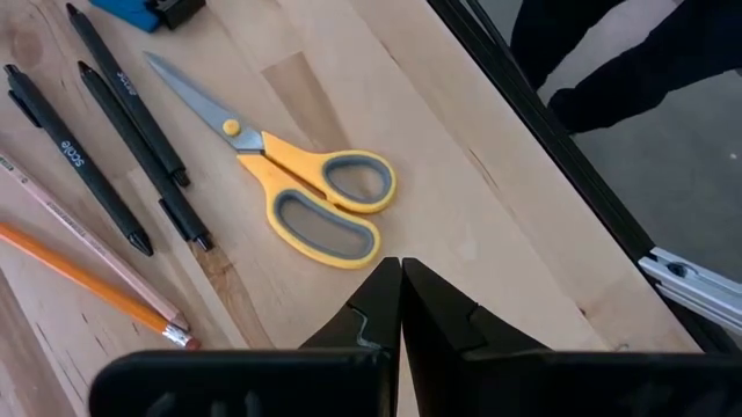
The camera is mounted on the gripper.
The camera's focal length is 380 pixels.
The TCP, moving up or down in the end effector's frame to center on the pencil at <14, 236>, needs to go 3 cm down.
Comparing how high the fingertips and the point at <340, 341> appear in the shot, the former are higher.
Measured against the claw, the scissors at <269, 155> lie left.
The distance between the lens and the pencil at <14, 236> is 21 cm.
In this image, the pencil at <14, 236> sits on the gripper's left.
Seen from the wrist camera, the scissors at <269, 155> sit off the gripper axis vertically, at 1 cm up.
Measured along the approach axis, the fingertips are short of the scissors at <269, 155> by 13 cm.
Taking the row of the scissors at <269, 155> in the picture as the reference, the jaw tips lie below it.
